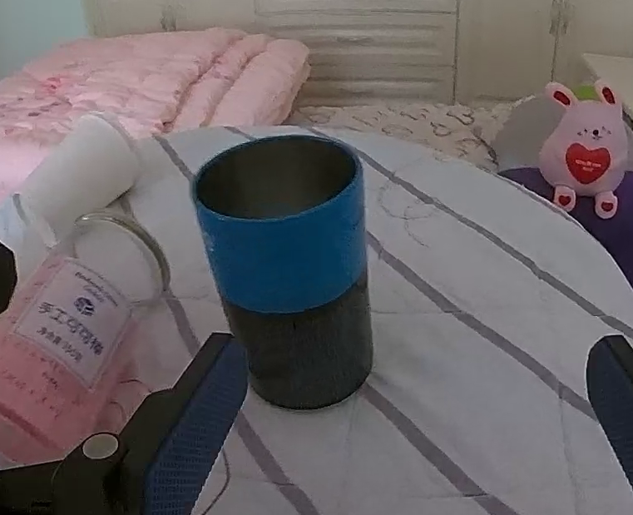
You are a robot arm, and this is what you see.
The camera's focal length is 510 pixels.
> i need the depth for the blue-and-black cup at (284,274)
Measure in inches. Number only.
7
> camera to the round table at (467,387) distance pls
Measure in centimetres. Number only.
23
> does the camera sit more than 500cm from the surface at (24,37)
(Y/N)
N
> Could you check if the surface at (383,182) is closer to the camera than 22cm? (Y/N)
N
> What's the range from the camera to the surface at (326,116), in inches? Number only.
61
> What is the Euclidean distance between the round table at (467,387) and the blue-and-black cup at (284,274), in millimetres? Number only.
108
